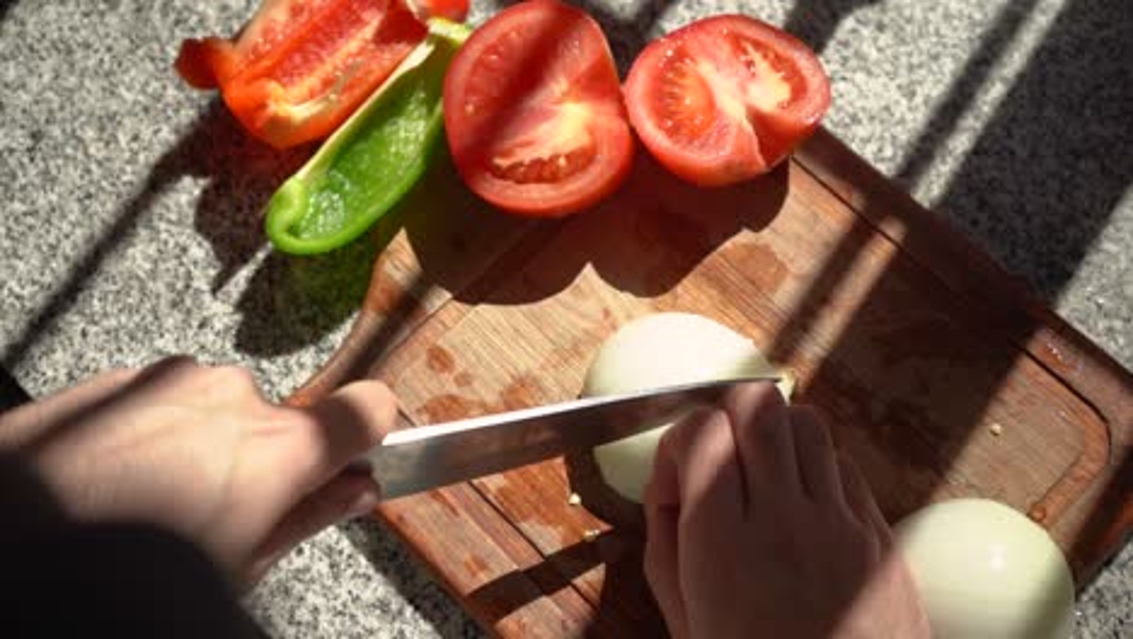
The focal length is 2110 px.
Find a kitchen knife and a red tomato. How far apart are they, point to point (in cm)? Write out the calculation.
Kitchen knife: at (528, 434), depth ≈ 86.9 cm
Red tomato: at (725, 98), depth ≈ 92.8 cm
Difference in the image plane ≈ 16.8 cm
Depth difference = 92.8 - 86.9 = 5.9 cm
Distance = sqrt(difference in the image plane^2 + depth difference^2) = sqrt(16.8^2 + 5.9^2) = 17.8 cm
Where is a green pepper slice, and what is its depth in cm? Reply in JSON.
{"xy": [369, 156], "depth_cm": 96.2}
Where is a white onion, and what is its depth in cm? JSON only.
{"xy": [659, 369], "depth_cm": 89.6}
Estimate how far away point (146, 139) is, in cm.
104.0
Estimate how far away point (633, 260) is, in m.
0.94
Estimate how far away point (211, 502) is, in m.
0.72
